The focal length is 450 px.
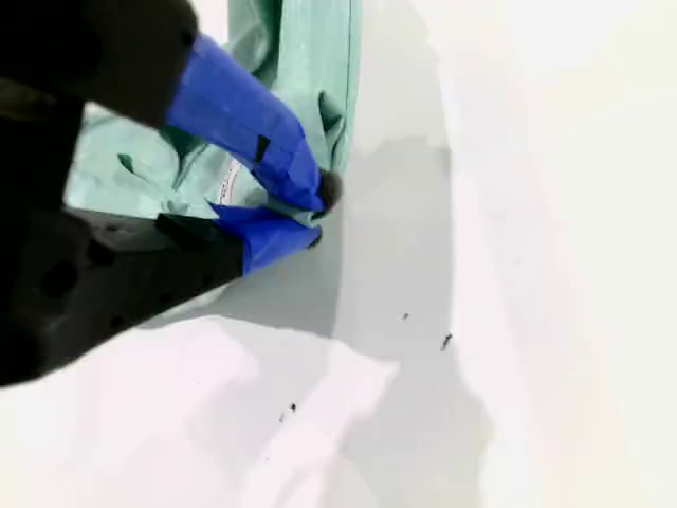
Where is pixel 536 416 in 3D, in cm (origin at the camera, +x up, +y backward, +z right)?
(-5.6, -13.8, 5.2)

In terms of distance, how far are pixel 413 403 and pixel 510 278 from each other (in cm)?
5.9

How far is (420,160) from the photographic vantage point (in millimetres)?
175

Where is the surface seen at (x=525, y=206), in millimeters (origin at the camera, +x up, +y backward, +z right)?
(14, -150, 53)

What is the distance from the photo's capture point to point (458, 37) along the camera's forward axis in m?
0.174

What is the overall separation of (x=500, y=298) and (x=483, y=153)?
0.056 meters

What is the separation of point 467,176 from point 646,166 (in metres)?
0.053

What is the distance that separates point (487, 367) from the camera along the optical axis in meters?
0.148

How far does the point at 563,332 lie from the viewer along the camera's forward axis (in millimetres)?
138

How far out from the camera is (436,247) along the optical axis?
0.542 ft

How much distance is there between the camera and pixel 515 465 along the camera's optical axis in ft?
0.457

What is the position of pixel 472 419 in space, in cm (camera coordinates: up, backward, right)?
(-6.2, -14.8, 3.5)

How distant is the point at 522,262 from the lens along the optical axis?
14.8 centimetres

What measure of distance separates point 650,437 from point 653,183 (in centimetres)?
7.6

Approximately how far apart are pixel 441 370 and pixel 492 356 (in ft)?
0.062

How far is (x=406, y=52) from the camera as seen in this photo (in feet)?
0.611

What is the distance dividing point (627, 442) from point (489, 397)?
0.038 m

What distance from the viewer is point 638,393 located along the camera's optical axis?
12.6 cm
